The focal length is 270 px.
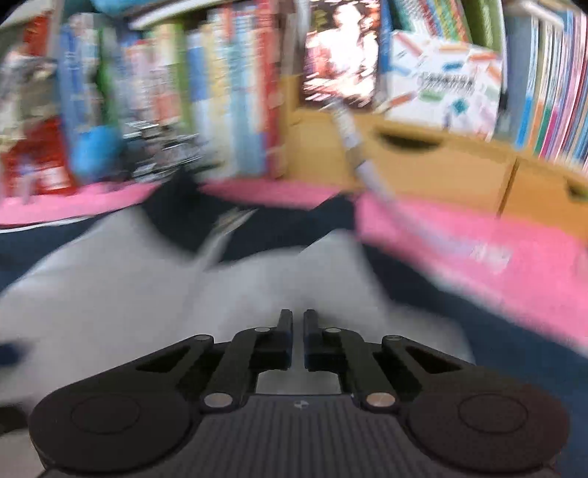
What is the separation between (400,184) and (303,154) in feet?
0.352

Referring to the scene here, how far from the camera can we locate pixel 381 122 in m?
0.258

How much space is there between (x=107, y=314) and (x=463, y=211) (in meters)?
0.352

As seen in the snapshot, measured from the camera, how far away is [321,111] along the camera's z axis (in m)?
0.272

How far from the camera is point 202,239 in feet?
0.744

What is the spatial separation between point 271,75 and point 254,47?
0.054 m

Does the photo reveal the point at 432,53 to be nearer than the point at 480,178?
Yes

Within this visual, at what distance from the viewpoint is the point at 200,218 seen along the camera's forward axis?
0.821 feet

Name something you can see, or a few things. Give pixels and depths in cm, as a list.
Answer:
- white cloth (147, 280): 18.7 cm
- navy collar (258, 225): 24.5 cm

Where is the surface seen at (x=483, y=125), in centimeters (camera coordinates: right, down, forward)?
(19.4, -12.1, 22.2)

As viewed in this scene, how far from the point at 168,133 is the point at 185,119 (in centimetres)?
3.0

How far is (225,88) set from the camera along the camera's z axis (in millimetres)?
305

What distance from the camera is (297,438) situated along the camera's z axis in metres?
0.043

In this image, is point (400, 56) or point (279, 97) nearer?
point (400, 56)

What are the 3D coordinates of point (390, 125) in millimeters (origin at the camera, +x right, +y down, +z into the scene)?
(96, -116, 255)

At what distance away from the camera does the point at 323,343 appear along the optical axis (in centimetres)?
9.3

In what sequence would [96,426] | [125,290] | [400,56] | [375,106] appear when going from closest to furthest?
1. [96,426]
2. [125,290]
3. [400,56]
4. [375,106]

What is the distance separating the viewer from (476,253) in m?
0.220
